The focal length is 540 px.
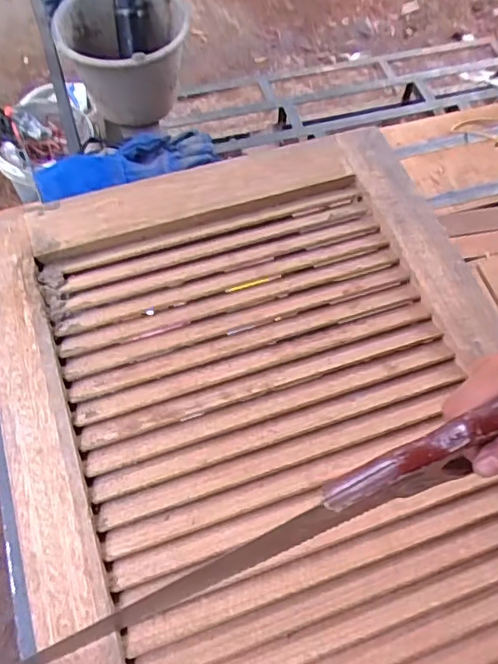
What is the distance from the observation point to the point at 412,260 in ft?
1.932

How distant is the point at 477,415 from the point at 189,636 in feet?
0.941

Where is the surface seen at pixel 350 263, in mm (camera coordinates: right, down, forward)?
(113, -76, 603)

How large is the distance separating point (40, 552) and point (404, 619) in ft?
1.005

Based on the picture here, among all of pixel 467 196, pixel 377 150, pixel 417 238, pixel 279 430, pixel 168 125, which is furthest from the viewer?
pixel 168 125

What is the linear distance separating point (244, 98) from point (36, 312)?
1846 millimetres

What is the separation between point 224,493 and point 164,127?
185.9cm

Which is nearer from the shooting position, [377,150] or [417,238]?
[417,238]

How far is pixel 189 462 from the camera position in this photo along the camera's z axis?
48.8cm

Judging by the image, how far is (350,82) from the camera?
7.718 feet

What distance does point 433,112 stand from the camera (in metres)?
1.934

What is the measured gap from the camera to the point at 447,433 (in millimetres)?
326

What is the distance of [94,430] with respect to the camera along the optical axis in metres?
0.505

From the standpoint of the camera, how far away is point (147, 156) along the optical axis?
1116mm

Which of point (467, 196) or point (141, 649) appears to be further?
point (467, 196)

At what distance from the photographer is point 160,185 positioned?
2.088 feet

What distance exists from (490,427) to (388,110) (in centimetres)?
197.8

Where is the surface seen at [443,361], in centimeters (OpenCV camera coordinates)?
(19.9, 3.0, 54.1)

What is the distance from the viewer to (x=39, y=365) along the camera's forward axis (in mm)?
521

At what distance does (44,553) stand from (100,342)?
0.207 metres

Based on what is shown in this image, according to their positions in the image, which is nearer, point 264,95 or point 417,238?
point 417,238

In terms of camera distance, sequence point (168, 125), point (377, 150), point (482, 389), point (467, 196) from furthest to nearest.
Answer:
point (168, 125) > point (467, 196) > point (377, 150) > point (482, 389)

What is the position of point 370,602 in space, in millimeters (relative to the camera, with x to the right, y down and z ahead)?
(101, 225, 433)
